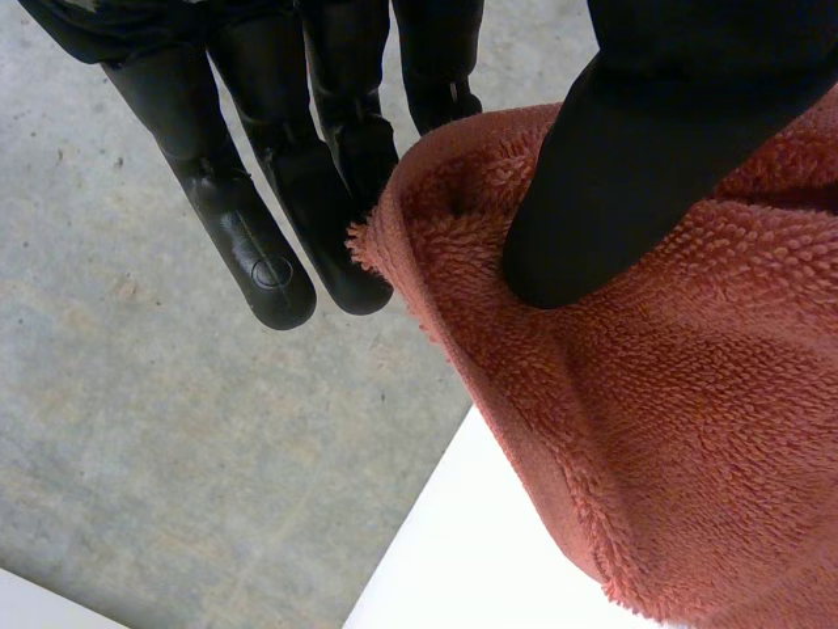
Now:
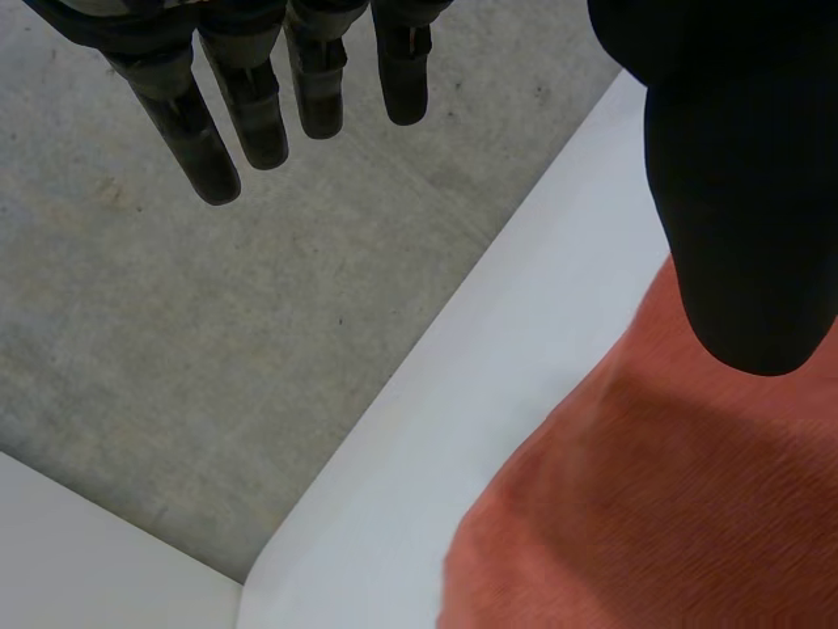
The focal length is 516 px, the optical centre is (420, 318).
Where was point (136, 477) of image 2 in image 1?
[178, 593]
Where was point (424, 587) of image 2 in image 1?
out of view
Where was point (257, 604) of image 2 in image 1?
out of view
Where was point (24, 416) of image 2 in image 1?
[54, 538]
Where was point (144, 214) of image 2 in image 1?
[164, 307]
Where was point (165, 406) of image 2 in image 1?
[203, 512]
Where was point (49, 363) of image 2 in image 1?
[77, 478]
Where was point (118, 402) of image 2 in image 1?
[152, 513]
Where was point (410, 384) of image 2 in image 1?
[468, 466]
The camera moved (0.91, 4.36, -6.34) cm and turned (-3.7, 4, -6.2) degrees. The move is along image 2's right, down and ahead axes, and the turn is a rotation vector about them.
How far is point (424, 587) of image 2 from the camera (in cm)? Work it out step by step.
In image 1: out of view, so can't triangulate
Depth: about 32.3 cm
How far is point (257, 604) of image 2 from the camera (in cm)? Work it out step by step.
In image 1: out of view, so can't triangulate
Depth: about 56.4 cm
